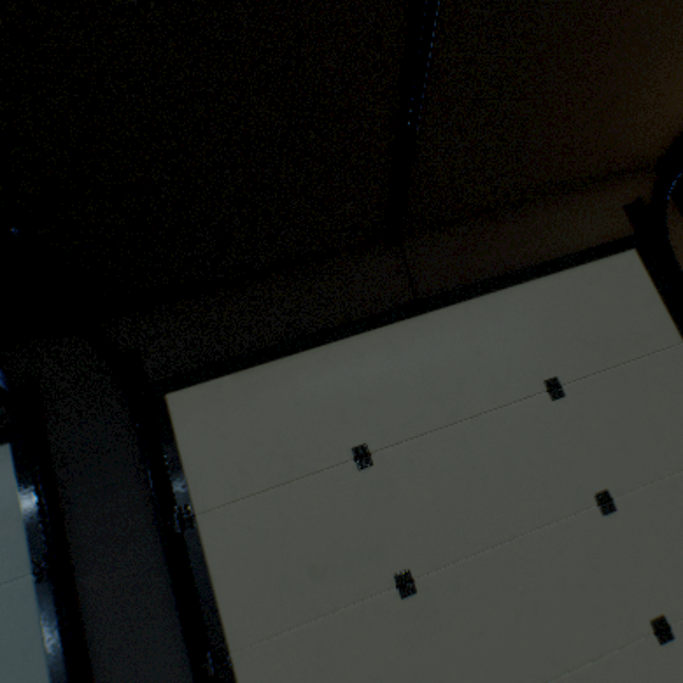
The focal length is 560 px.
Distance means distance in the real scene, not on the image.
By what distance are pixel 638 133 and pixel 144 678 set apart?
3003mm

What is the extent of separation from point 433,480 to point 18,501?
1.61 m

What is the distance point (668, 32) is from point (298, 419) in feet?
6.52

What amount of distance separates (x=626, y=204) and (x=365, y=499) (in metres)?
1.96

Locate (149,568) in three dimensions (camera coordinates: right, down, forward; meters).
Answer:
(-0.72, 0.87, 2.24)

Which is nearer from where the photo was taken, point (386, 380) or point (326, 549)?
point (326, 549)

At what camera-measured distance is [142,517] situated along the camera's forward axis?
230cm

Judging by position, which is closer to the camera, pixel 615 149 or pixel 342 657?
pixel 342 657

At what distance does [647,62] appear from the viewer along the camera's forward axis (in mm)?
1952

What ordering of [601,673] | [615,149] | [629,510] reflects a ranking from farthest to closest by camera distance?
[615,149]
[629,510]
[601,673]

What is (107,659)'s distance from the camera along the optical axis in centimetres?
214

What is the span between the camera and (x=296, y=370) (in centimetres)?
245

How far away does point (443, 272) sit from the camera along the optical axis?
261cm

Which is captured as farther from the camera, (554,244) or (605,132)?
(554,244)

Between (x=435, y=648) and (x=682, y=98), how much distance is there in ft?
8.10

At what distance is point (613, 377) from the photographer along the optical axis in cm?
240

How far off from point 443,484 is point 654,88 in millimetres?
1810

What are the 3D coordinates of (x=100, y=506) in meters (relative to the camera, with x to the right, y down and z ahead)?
(-0.92, 0.65, 2.31)

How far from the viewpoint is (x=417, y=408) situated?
2380 mm

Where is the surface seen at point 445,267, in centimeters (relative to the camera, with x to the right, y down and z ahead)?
(51, -35, 262)

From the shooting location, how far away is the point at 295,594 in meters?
2.16

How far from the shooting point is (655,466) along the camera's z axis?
89.5 inches

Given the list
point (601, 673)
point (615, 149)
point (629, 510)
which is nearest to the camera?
point (601, 673)
